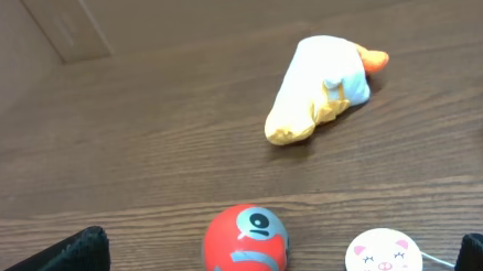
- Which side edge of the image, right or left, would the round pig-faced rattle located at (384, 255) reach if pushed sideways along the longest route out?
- left
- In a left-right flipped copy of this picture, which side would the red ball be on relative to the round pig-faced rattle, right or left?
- right
